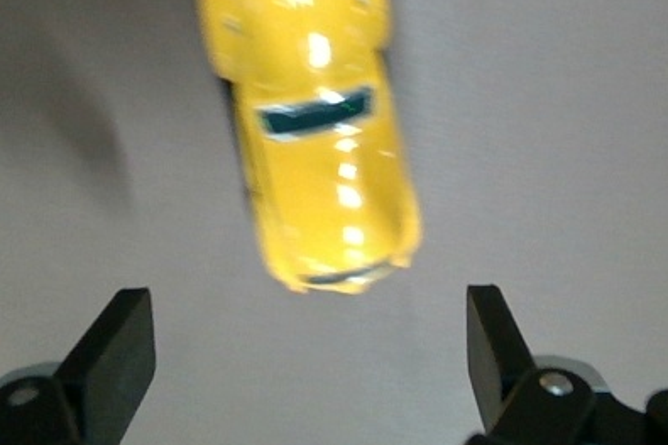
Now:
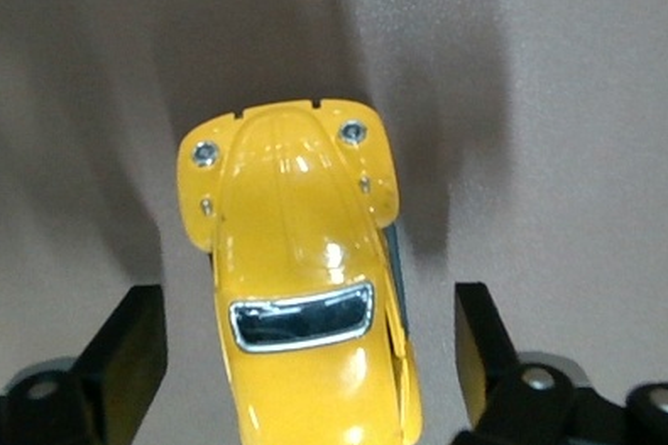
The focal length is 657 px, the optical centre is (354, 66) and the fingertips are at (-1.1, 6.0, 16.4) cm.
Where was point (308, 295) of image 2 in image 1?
[322, 96]
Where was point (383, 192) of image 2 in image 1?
[377, 9]
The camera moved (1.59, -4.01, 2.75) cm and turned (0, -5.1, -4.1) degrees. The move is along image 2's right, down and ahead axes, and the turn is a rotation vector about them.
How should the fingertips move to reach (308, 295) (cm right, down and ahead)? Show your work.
Same point in image 1: (322, 96)
Lens distortion: small
Corrected for the turn = (322, 96) rotated by (0, 5.1, 4.1) degrees = (378, 96)
Disparity in y = 96 − 295 = -199 px
Pixels from centre = 96 − 66 = 30 px
Depth = (focal length × move down − pixels from centre × move ahead) ÷ disparity = (657 × (-4.01) − 30 × 2.75) ÷ (-199) = (-2634.57 − 82.5) ÷ (-199) = -2717.07 ÷ (-199) = 13.7 cm
Right of the camera = (x − centre x) × depth ÷ focal length = (308 − 354) × 13.7 ÷ 657 = -1.0 cm
Down from the camera = (y − centre y) × depth ÷ focal length = (295 − 66) × 13.7 ÷ 657 = 4.8 cm
From the fingertips = (right, down, depth) − fingertips = (-1.0, 4.8, 13.7) − (-1.1, 6.0, 16.4) = (0.1, -1.2, -2.7) cm
Between the fingers? maybe
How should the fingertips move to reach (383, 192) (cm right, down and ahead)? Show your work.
Same point in image 1: (377, 9)
Lens distortion: small
Corrected for the turn = (377, 9) rotated by (0, 5.1, 4.1) degrees = (440, 12)
Disparity in y = 12 − 192 = -180 px
Pixels from centre = 12 − 66 = -54 px
Depth = (focal length × move down − pixels from centre × move ahead) ÷ disparity = (657 × (-4.01) − (-54) × 2.75) ÷ (-180) = (-2634.57 − (-148.5)) ÷ (-180) = -2486.07 ÷ (-180) = 13.8 cm
Right of the camera = (x − centre x) × depth ÷ focal length = (383 − 354) × 13.8 ÷ 657 = 0.6 cm
Down from the camera = (y − centre y) × depth ÷ focal length = (192 − 66) × 13.8 ÷ 657 = 2.6 cm
From the fingertips = (right, down, depth) − fingertips = (0.6, 2.6, 13.8) − (-1.1, 6.0, 16.4) = (1.7, -3.4, -2.6) cm
Between the fingers? no
